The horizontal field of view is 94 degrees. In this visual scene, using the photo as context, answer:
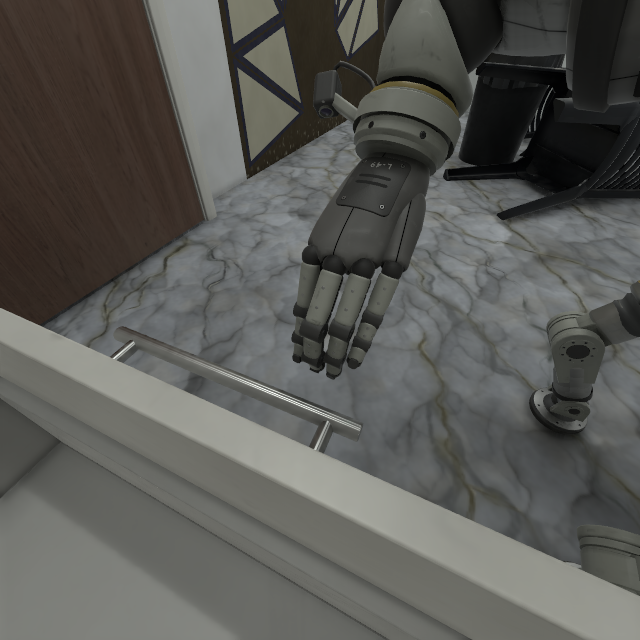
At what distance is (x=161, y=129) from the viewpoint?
0.928 meters

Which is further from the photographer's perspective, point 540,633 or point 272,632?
point 272,632

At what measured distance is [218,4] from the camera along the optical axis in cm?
110.2

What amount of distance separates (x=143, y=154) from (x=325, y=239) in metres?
1.005

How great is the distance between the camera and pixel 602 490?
0.509 metres

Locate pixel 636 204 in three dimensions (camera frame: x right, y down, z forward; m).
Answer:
(1.409, -0.514, 1.329)

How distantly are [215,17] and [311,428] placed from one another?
1.478m

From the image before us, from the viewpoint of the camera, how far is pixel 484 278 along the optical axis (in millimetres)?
937

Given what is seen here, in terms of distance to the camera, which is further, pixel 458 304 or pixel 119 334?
pixel 458 304

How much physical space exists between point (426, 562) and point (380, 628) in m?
0.184

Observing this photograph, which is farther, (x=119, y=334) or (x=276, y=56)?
(x=276, y=56)

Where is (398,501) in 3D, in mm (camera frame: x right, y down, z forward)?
(29, 67, 109)

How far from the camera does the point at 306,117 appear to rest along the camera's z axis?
1897 mm

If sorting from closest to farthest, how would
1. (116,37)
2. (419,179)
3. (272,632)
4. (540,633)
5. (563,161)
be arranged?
(540,633)
(419,179)
(272,632)
(116,37)
(563,161)

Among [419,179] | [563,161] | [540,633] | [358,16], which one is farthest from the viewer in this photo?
[358,16]

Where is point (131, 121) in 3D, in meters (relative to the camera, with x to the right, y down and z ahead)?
(-0.530, -0.558, 0.840)

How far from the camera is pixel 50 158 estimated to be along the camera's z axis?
0.699m

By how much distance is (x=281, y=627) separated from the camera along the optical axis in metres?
0.263

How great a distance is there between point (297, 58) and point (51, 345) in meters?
2.063

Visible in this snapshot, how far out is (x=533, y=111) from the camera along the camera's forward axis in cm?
150.1

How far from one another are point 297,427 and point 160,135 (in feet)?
3.181

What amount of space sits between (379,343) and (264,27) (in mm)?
1552

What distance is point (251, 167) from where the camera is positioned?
5.056ft
